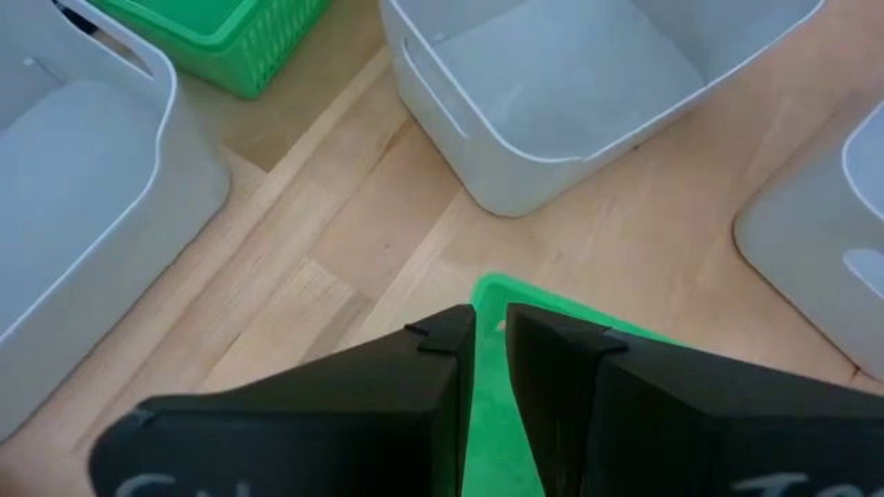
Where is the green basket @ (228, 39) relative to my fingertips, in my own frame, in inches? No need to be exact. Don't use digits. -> five inches left, three inches up and six inches forward
